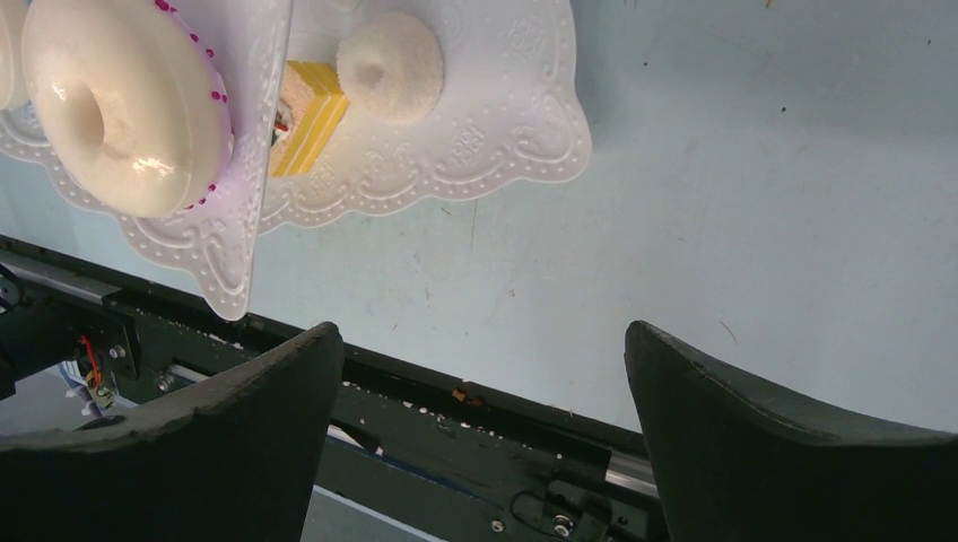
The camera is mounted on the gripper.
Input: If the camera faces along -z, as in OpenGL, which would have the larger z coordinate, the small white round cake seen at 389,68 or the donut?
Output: The donut
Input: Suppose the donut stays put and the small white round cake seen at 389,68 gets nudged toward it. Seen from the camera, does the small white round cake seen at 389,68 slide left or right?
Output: Left
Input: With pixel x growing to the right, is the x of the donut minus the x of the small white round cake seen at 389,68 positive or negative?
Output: Negative
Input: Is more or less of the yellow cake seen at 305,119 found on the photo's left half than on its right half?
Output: More
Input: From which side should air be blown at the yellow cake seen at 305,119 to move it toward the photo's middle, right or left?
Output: Left
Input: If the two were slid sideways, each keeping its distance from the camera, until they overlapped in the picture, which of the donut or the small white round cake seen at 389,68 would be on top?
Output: The donut
